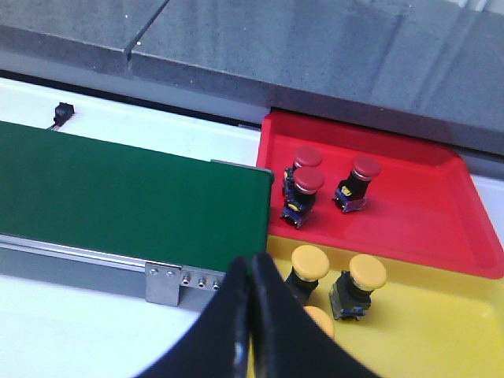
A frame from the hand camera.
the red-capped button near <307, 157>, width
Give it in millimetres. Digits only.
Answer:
35
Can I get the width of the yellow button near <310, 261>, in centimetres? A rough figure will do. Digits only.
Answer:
4
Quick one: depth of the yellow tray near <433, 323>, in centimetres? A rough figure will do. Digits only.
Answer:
44
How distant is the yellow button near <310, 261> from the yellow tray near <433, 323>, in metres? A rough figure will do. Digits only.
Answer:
0.18
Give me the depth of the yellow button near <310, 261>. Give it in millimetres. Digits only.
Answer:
376
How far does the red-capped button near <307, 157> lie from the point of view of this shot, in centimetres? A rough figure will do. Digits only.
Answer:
49
